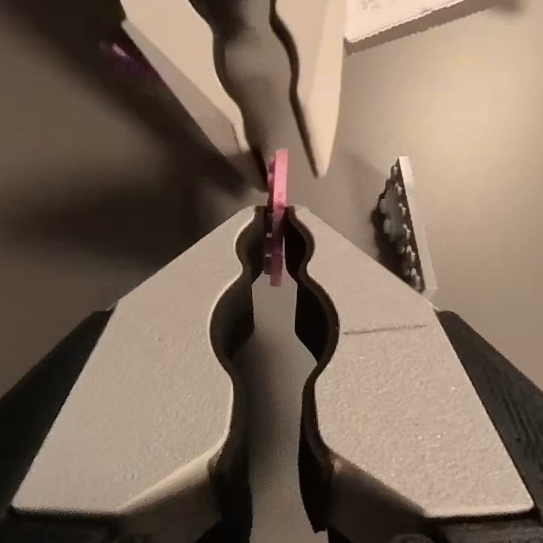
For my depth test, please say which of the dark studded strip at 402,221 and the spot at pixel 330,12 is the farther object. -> The dark studded strip at 402,221
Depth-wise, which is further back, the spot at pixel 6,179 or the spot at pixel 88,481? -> The spot at pixel 6,179
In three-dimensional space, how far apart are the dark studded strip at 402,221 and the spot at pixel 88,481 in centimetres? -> About 13 cm
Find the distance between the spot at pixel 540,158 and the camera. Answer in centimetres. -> About 20 cm
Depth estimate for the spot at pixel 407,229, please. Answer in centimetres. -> About 17 cm
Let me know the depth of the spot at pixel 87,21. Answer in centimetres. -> About 22 cm
